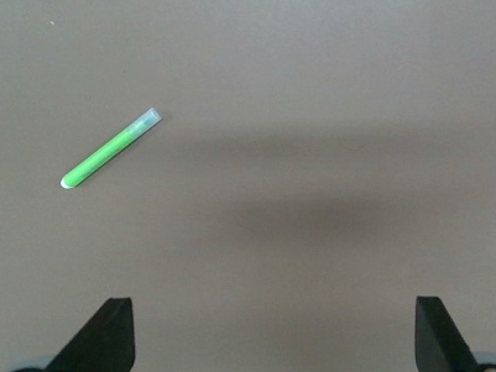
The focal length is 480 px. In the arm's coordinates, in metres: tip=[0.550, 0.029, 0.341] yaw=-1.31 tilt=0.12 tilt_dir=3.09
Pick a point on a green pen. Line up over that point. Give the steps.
Green pen: pixel (151, 116)
Spot straight below the gripper: (308, 119)
Error right in the picture ≈ -0.165 m
Error up in the picture ≈ 0.005 m
Picture right, in the arm's axes = (cos(yaw), sin(yaw)) = (cos(-1.31), sin(-1.31)) = (0.258, -0.966)
Picture up, in the arm's axes = (-sin(yaw), cos(yaw)) = (0.966, 0.258)
Move = error right × picture right + error up × picture up = -0.165 × (0.258, -0.966) + 0.005 × (0.966, 0.258) = (-0.038, 0.161) m
New position = tip + move = (0.550, 0.029) + (-0.038, 0.161) = (0.512, 0.190) m
Distance to move = √((-0.038)² + 0.161²) = 0.165 m
Lined up already (within 0.02 m)? 0.165 ≥ 0.02, so no
